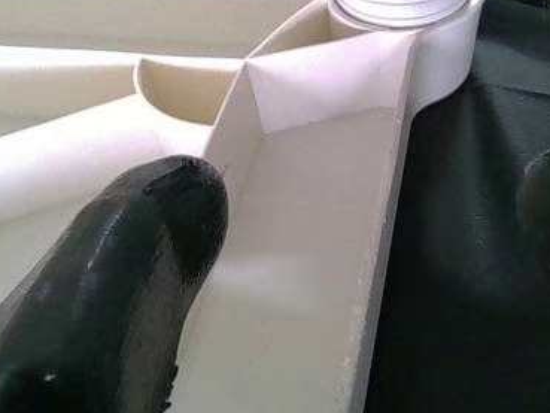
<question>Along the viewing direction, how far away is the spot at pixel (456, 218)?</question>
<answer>About 19.1 cm.</answer>
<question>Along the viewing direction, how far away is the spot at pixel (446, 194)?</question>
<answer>About 19.8 cm.</answer>
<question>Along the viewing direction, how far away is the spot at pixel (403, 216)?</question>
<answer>About 19.6 cm.</answer>
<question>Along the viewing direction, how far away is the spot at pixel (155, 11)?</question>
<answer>About 23.2 cm.</answer>
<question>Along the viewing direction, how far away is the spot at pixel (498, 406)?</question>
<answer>About 15.0 cm.</answer>
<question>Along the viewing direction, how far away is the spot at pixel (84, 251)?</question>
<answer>About 6.9 cm.</answer>
